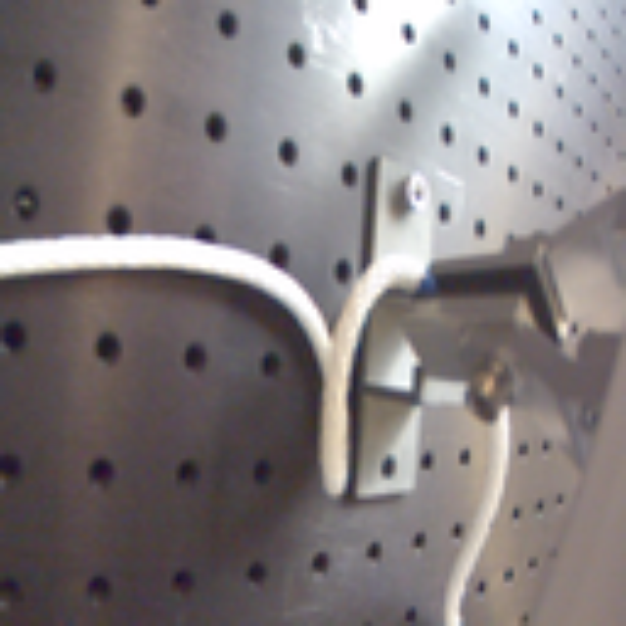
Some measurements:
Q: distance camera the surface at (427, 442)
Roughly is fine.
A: Approximately 19 cm.
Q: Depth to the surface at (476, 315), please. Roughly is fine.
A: Approximately 11 cm.
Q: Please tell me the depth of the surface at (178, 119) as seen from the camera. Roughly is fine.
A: Approximately 13 cm.
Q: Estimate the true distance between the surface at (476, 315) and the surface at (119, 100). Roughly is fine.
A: Approximately 10 cm.
